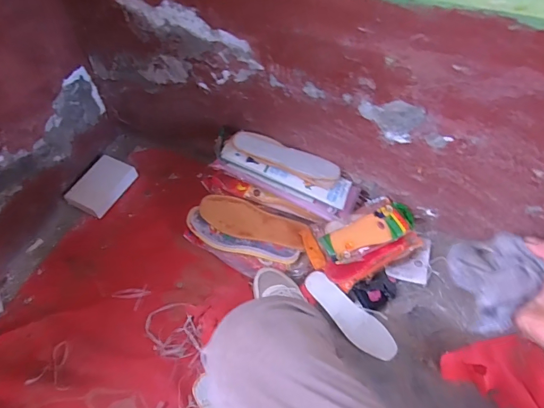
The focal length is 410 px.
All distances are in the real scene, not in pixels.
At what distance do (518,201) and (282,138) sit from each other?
1.589 feet

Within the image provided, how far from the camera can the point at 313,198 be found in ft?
2.803

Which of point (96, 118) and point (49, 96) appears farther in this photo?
point (96, 118)

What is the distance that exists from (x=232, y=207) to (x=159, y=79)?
33.1 cm

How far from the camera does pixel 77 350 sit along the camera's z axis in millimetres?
816

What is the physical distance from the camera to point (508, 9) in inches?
20.89

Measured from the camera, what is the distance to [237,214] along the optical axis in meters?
0.876

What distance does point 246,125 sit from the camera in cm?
91.7

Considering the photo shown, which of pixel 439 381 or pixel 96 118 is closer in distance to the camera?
pixel 439 381

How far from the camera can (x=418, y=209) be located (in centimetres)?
90.0

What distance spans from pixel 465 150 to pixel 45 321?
905mm

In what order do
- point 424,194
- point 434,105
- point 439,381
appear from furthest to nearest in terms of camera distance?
1. point 424,194
2. point 439,381
3. point 434,105

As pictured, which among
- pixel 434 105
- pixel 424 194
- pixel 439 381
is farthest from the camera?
pixel 424 194

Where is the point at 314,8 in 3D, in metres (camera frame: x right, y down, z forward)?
(0.066, -0.302, 0.628)

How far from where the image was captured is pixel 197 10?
0.721 m

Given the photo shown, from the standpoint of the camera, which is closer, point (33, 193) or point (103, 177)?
point (33, 193)

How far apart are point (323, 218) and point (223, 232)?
0.713ft

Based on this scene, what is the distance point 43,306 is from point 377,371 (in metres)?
0.711

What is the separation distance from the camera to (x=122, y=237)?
3.182 ft

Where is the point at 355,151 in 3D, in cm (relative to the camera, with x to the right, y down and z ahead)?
(17.2, -11.0, 84.2)

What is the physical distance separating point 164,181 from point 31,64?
38.7 cm

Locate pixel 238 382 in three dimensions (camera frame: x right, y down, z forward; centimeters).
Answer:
(-2.8, 14.6, 33.3)

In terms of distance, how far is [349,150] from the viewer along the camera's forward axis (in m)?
0.845
